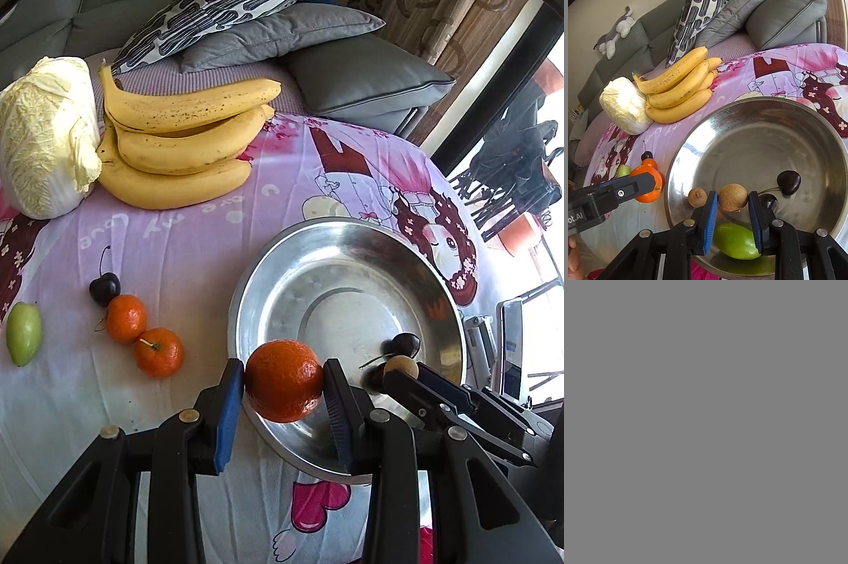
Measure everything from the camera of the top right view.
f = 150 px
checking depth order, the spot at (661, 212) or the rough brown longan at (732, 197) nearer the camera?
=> The rough brown longan at (732, 197)
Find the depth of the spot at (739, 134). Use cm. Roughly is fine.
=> About 22 cm
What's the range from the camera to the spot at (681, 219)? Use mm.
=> About 173 mm
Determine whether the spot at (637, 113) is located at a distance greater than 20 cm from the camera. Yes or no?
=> Yes
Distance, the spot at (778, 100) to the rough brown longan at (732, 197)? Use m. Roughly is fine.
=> About 0.15 m
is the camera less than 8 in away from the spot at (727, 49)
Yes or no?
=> No
